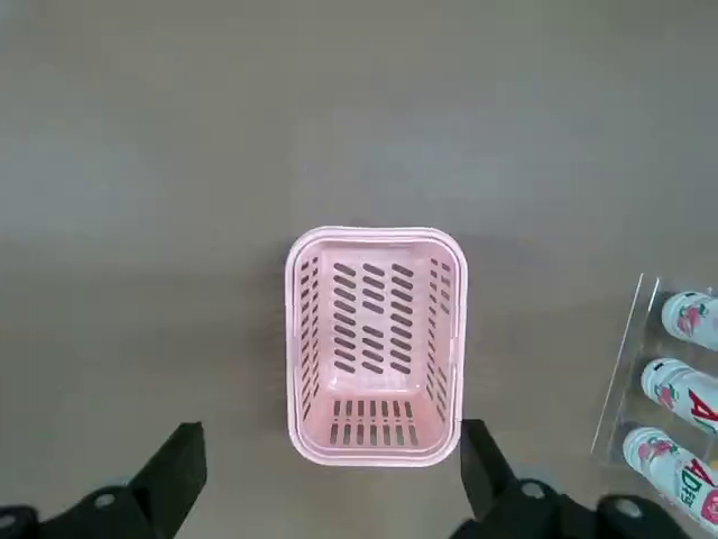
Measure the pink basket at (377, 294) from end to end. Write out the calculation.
True span ≈ 27.4 cm
Edge pixels: (376, 229), (376, 465)
Span in pixels = 465 - 229 = 236 px
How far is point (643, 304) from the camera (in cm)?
62.7
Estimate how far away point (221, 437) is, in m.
0.664
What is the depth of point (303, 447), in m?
0.500
